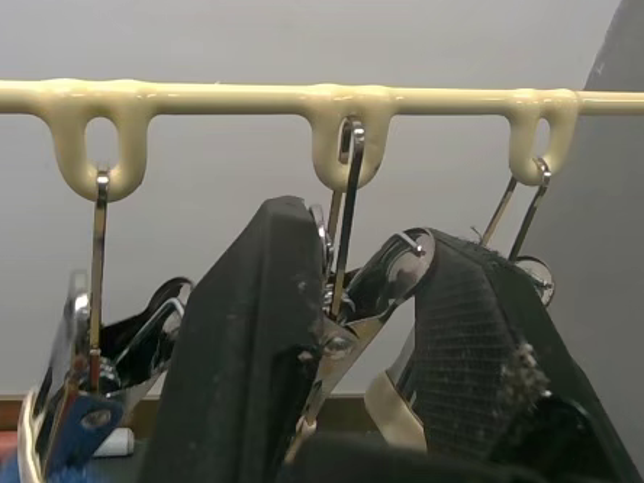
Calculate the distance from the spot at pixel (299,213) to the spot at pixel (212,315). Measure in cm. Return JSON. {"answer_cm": 2.7}
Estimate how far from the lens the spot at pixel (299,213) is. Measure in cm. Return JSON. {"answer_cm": 9.1}
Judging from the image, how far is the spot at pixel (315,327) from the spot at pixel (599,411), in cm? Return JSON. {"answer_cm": 3.4}
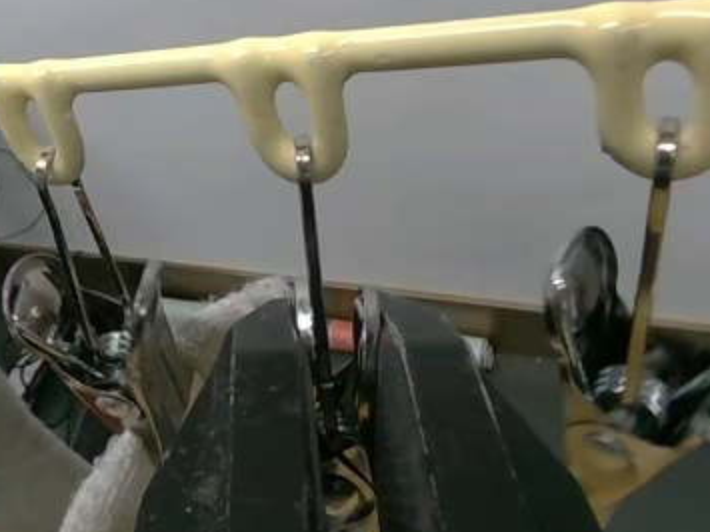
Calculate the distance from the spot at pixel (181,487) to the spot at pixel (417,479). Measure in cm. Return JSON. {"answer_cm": 2.1}
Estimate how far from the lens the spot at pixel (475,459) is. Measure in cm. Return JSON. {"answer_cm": 7.1}
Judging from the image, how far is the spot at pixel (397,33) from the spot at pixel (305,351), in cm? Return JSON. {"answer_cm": 3.9}
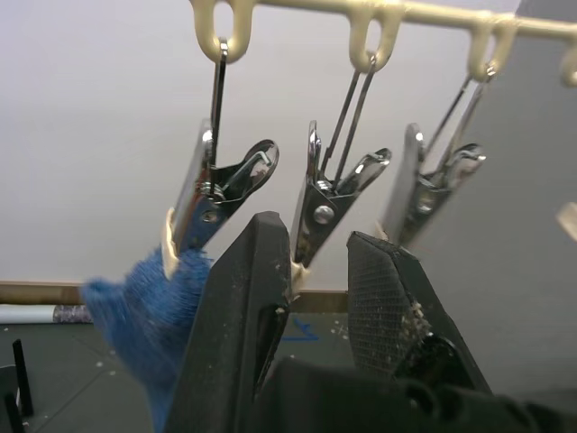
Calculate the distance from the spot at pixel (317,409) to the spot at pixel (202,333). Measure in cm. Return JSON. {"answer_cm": 2.5}
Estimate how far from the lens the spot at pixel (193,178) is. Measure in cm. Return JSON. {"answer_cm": 12.5}
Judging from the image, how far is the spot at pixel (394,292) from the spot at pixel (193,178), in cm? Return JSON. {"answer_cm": 8.2}
